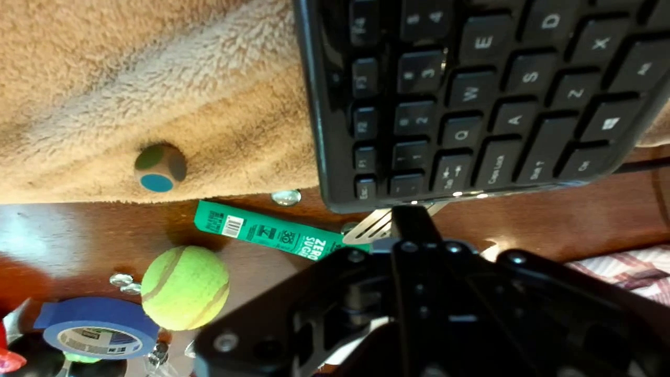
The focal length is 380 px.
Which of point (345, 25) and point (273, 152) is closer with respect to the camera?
point (345, 25)

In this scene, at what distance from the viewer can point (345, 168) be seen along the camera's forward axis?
0.522 ft

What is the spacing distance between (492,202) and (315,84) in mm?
188

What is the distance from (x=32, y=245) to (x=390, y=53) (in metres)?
0.33

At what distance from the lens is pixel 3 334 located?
1.348 ft

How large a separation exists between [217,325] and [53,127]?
148 millimetres

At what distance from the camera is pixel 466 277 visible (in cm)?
10.4

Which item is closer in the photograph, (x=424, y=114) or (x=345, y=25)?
(x=345, y=25)

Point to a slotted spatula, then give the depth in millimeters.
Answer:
(369, 228), 238 millimeters

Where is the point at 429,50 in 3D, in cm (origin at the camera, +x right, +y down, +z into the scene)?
(2.8, -4.3, 11.9)

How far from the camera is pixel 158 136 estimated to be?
0.651 ft

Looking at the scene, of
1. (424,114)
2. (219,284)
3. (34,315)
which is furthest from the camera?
(34,315)

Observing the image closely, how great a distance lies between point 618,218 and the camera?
292 millimetres

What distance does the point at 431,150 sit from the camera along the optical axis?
15.4 cm

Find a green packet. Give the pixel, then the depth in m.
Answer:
[261, 230], 0.268 m

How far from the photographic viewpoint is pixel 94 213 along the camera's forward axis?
26.8 centimetres

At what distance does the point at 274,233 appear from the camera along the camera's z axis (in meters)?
0.27

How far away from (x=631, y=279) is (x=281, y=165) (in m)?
0.34

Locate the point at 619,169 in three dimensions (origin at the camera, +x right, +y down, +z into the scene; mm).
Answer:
(154, -11, 210)

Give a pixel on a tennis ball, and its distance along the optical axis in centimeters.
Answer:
[186, 288], 27.2 centimeters
